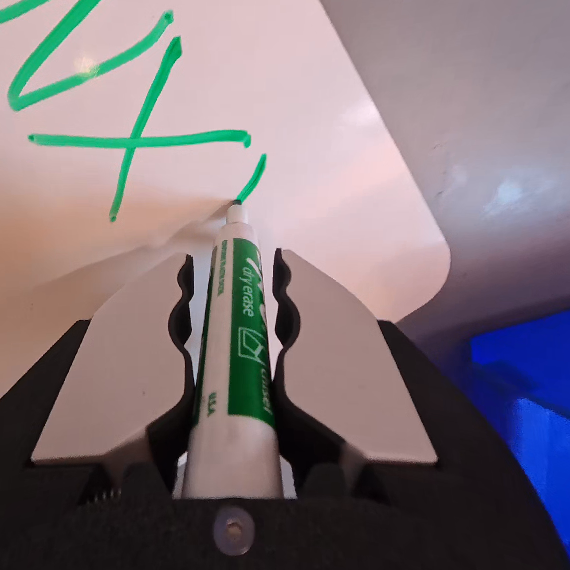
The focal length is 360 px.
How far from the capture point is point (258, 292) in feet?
0.331

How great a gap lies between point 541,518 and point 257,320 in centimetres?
6.1

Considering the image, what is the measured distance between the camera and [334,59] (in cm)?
14.3

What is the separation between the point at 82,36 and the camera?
0.119 metres

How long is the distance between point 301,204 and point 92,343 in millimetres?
107

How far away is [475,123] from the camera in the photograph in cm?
16.7

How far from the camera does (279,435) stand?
0.256 feet

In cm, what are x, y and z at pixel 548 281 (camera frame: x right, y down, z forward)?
(13.0, -0.2, 20.5)

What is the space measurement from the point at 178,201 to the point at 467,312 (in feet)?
0.510

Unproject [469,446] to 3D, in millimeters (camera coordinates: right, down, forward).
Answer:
(32, 29, 70)

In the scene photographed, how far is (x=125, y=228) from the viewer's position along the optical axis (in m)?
0.145

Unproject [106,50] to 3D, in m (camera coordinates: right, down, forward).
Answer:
(-0.067, -0.087, 0.122)

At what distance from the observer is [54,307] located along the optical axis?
0.148m

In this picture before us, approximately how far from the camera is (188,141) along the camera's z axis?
0.458 ft

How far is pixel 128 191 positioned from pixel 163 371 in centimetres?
9.5

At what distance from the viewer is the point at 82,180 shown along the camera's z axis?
134mm
